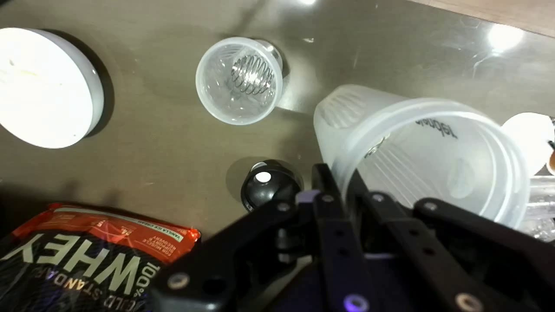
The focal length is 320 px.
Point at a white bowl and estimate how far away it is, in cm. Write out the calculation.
Position in the image: (50, 86)
Opposite edges: (52, 33), (52, 147)
Apparent span = 147 - 33 = 114 px
Physical span ~ 16.1 cm
Distance = focal length * physical span / apparent span = 320 * 16.1 / 114 = 45.2 cm
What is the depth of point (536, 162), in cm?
48.0
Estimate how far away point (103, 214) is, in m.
0.56
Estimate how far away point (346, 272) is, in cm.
7.9
